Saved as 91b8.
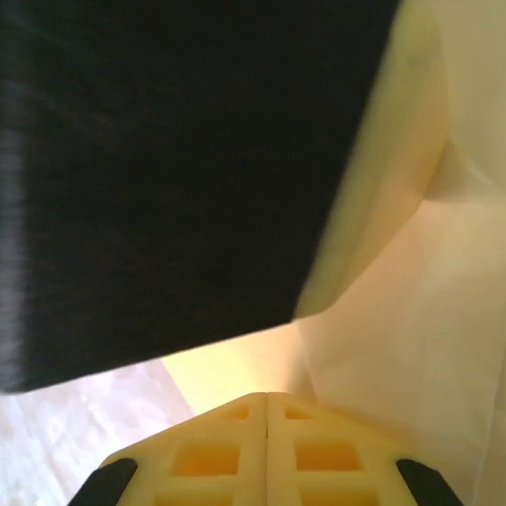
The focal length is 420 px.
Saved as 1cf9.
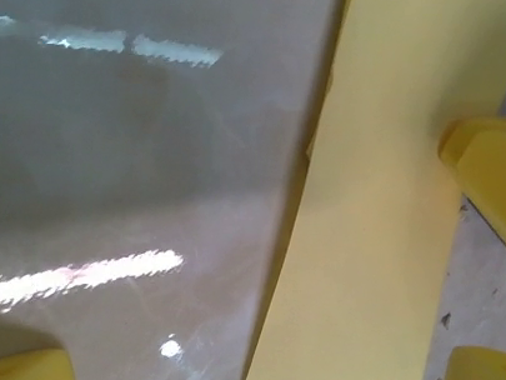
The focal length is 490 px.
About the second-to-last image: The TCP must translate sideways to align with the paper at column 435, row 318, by 3 centimetres right.
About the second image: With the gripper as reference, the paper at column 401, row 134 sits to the right.
